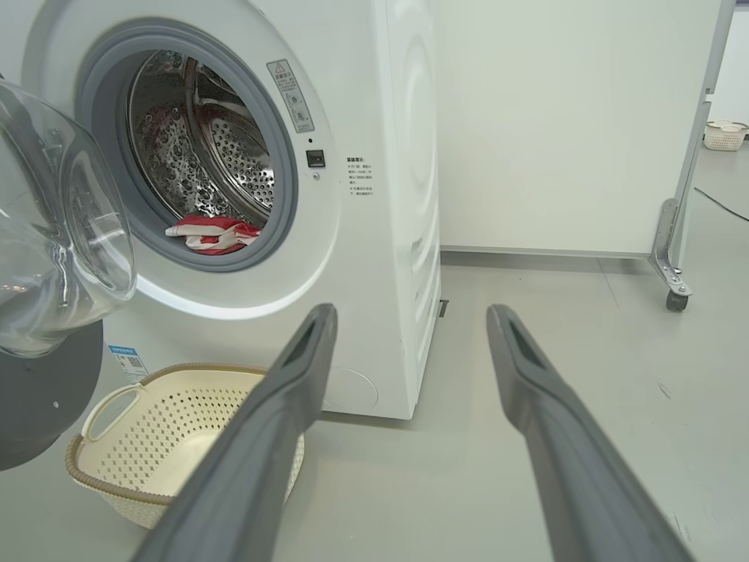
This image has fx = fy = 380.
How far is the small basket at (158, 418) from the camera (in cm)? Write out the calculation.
Real size ≈ 24.7 cm
Endpoints: (102, 496), (199, 364)
Apparent size = √((199 − 102)² + (496 − 364)²) = 164 px
Depth = focal length × real size ÷ apparent size = 380 × 24.7 ÷ 164 = 57.2 cm
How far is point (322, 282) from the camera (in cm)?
55.0
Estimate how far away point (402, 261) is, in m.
0.541
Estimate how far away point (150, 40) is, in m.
0.429
